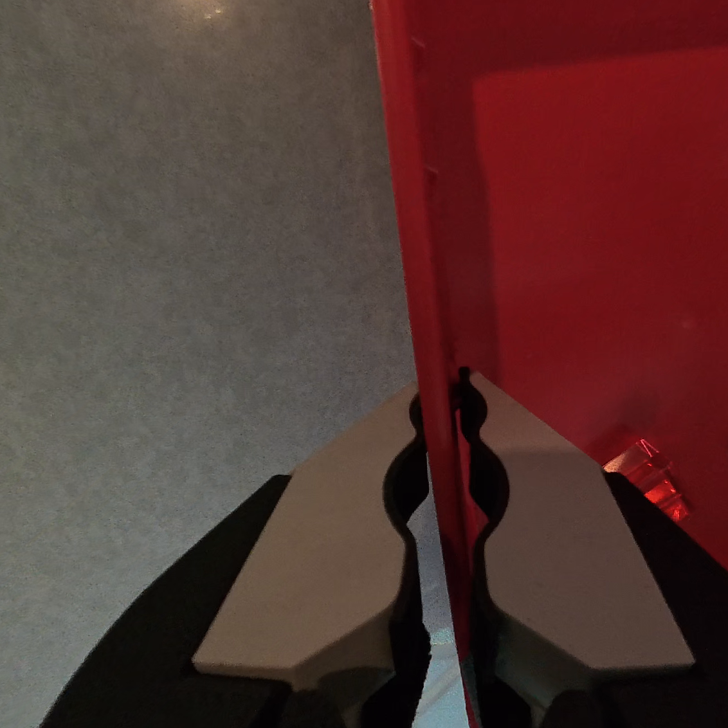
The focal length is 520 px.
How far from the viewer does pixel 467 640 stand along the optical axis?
12.7cm

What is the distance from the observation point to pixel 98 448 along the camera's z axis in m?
0.21

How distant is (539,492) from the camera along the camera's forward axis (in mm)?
84

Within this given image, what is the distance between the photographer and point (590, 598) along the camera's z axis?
6.4cm

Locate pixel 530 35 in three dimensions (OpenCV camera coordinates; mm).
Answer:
(58, -105, 176)

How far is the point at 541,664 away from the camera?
0.06 m

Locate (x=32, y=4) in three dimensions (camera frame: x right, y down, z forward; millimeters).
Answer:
(-94, -105, 193)

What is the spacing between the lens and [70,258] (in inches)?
8.06

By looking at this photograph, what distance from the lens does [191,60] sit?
19.2 centimetres

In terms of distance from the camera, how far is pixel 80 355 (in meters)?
0.21

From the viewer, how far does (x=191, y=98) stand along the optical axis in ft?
0.64
